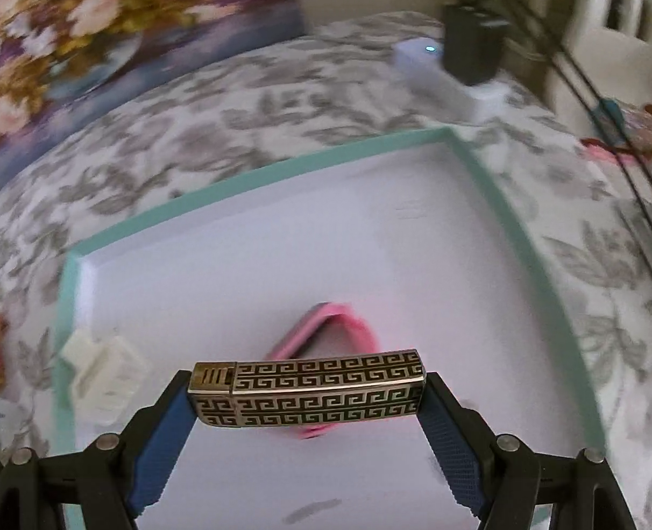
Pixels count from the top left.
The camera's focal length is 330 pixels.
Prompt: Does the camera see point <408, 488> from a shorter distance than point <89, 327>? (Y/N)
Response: Y.

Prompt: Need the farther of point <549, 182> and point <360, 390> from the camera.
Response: Point <549, 182>.

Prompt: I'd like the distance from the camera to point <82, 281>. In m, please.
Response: 0.201 meters.

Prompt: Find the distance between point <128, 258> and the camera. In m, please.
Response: 0.216 meters.

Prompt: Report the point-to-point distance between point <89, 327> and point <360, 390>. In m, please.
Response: 0.206 meters.

